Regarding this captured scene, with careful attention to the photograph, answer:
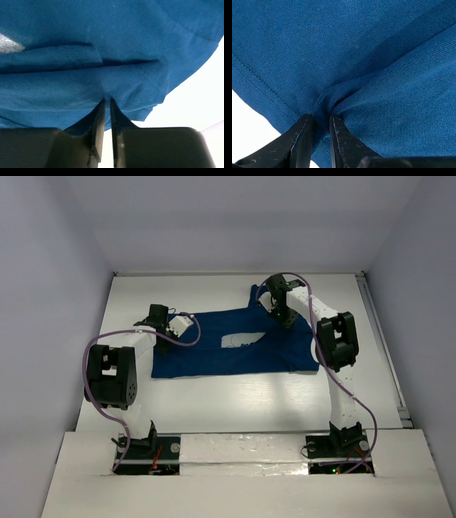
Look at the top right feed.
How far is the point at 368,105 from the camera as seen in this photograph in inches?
5.46

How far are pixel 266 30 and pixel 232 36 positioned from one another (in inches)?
1.02

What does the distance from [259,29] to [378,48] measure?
71 mm

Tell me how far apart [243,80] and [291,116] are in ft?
0.135

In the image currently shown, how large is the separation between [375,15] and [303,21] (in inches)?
1.53

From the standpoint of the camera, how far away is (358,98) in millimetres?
132

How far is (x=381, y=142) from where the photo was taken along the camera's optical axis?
0.145 m

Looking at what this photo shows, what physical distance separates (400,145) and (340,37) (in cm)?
7.6

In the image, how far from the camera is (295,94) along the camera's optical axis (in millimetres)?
149

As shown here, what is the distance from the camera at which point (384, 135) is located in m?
0.142

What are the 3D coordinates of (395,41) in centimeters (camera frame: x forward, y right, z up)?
(12.1, 2.6, 2.2)

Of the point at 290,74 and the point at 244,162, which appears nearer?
the point at 244,162

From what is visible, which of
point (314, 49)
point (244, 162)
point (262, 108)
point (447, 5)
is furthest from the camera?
point (262, 108)

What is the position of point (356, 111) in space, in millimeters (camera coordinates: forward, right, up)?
(143, 7, -17)

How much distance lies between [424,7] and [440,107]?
54mm

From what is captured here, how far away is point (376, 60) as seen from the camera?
5.02 inches

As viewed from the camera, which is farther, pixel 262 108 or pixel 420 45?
pixel 262 108

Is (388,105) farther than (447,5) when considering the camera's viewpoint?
Yes

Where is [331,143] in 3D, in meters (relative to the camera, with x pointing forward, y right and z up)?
(0.136, -0.008, -0.036)

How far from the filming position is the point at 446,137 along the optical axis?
0.445 feet

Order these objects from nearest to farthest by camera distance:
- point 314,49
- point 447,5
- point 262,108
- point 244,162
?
point 244,162, point 447,5, point 314,49, point 262,108

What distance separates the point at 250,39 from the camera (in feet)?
0.454

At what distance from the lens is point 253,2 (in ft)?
0.420
